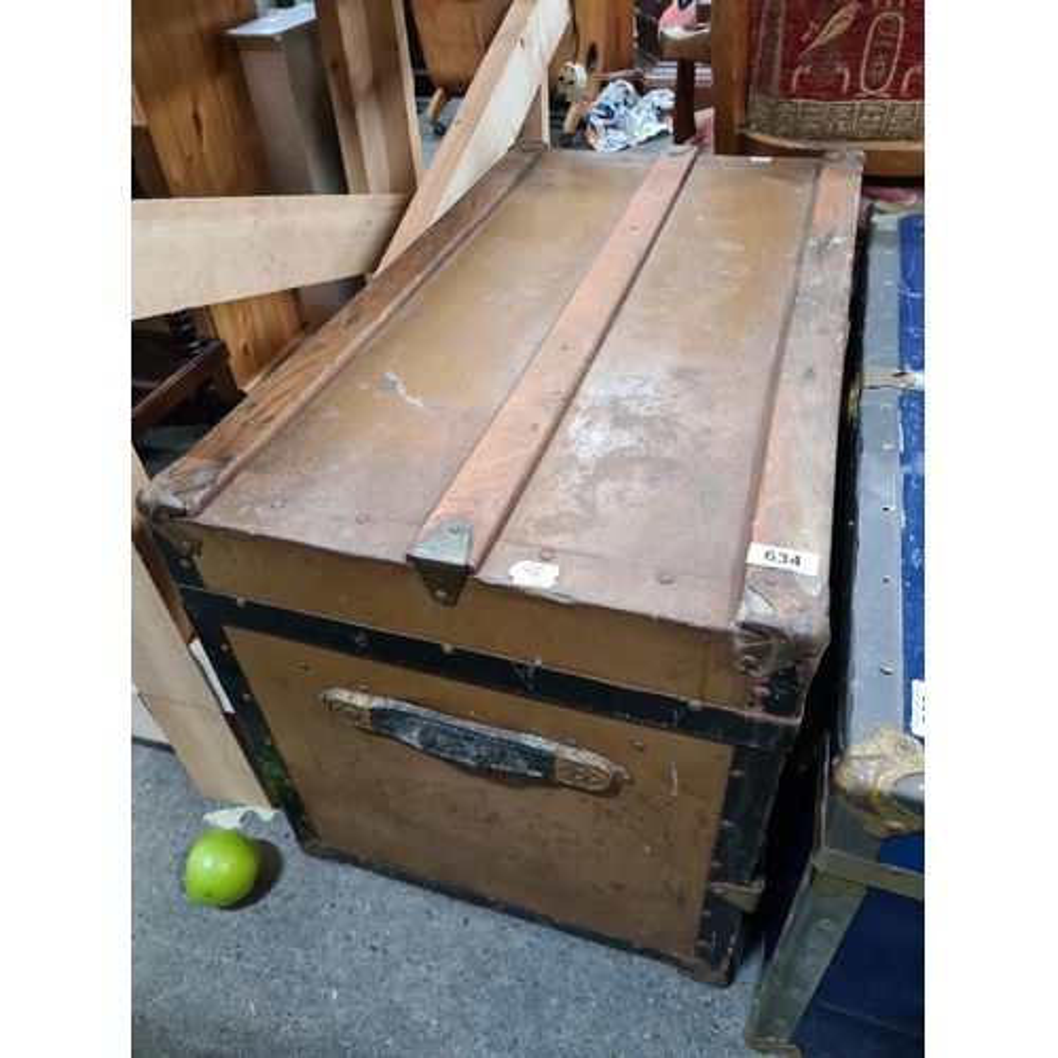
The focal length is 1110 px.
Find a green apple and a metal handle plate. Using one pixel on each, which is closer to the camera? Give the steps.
Green apple: pixel (221, 868), depth ≈ 101.1 cm
Metal handle plate: pixel (475, 741), depth ≈ 81.9 cm
Compare the depths: 81.9 < 101.1
Closer: metal handle plate
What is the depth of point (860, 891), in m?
0.73
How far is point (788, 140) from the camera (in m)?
1.31
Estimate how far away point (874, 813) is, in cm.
66.8
